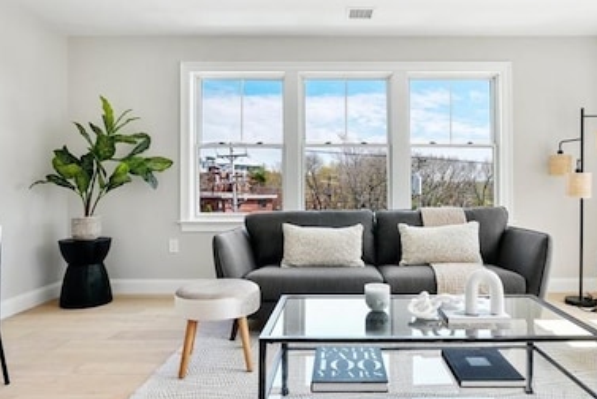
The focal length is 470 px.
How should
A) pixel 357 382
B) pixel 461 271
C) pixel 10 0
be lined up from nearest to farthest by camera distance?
pixel 357 382, pixel 461 271, pixel 10 0

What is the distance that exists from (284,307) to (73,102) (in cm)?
357

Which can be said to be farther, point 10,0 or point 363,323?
point 10,0

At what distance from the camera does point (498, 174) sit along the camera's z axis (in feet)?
14.3

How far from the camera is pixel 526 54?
4247 millimetres

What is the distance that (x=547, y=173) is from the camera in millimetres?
4239

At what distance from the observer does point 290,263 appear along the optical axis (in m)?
3.41

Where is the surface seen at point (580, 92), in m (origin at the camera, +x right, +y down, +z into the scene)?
(2.66, -1.01, 4.20)

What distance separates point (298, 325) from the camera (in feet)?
6.11

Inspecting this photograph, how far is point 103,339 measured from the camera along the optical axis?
325 centimetres

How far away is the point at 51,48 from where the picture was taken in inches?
176

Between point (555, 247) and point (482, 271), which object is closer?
point (482, 271)

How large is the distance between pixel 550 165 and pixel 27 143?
4490mm

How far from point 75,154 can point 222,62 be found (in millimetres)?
1637

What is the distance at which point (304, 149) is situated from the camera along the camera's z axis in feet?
14.9

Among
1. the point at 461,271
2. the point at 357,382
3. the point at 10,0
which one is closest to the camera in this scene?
the point at 357,382

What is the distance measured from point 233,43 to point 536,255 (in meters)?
3.23

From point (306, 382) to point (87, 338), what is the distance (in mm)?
1944

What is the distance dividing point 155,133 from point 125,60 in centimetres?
74

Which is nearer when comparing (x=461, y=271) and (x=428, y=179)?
(x=461, y=271)

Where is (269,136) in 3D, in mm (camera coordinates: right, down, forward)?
(-251, -602, 4603)

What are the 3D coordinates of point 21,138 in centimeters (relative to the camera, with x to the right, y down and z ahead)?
(-223, -50, 413)

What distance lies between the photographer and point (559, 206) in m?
4.23
